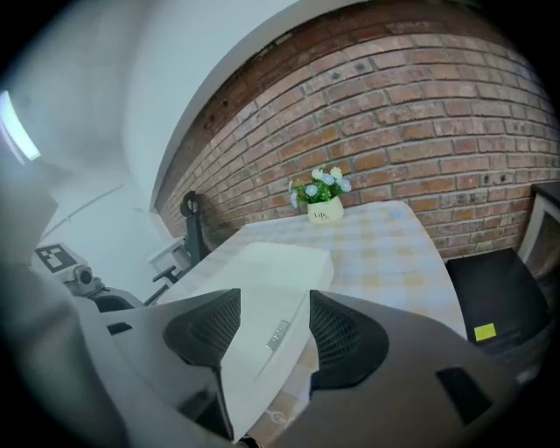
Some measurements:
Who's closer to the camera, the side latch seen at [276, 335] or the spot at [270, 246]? side latch seen at [276, 335]
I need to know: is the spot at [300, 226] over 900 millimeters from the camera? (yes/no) No.
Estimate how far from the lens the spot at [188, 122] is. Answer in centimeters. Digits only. 52.3
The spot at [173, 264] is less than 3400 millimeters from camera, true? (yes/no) Yes.
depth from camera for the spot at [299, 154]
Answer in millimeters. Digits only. 459
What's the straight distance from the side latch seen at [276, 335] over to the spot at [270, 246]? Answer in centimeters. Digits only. 18.5
